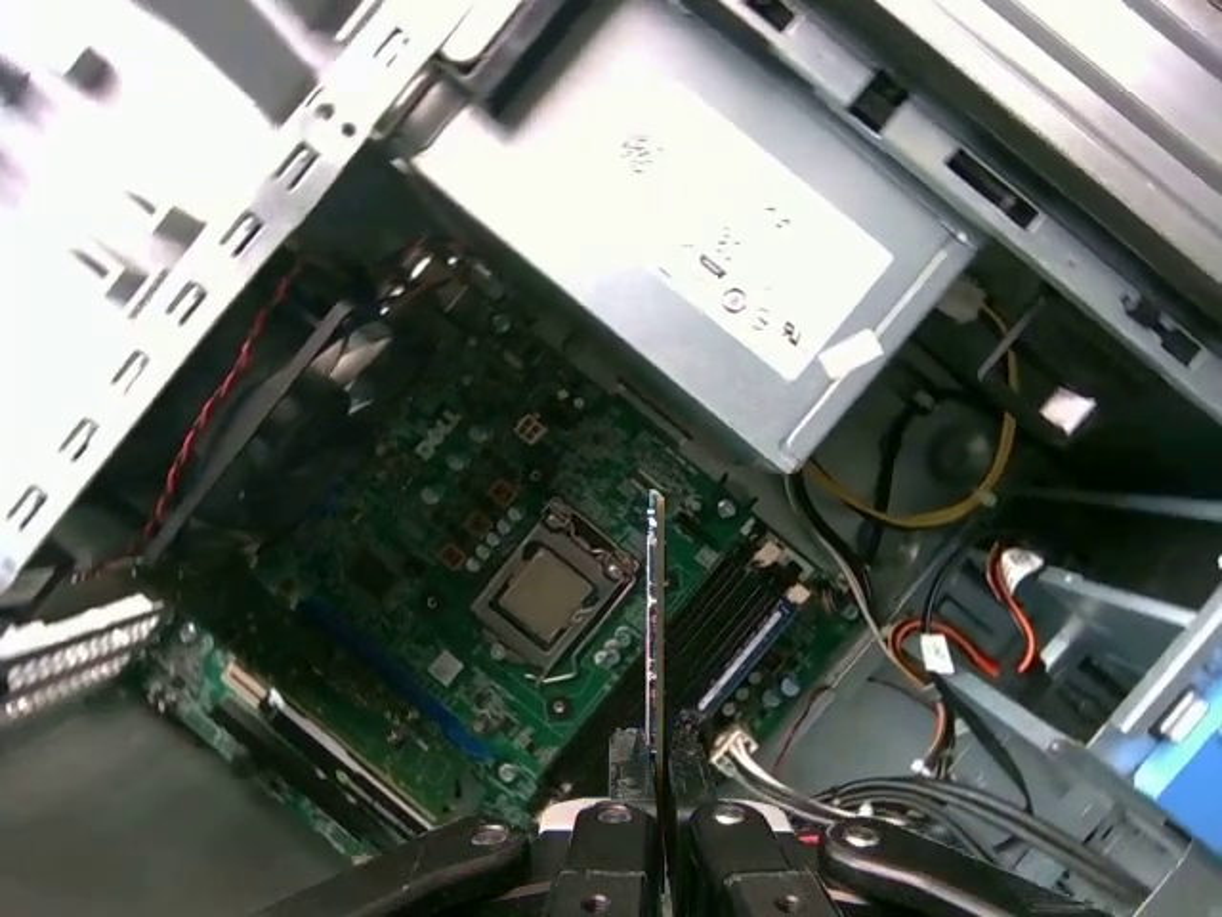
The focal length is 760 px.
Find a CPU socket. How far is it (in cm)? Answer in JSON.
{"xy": [566, 577], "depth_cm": 33.9}
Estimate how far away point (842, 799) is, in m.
0.298
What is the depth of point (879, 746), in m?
0.357
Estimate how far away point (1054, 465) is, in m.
0.338
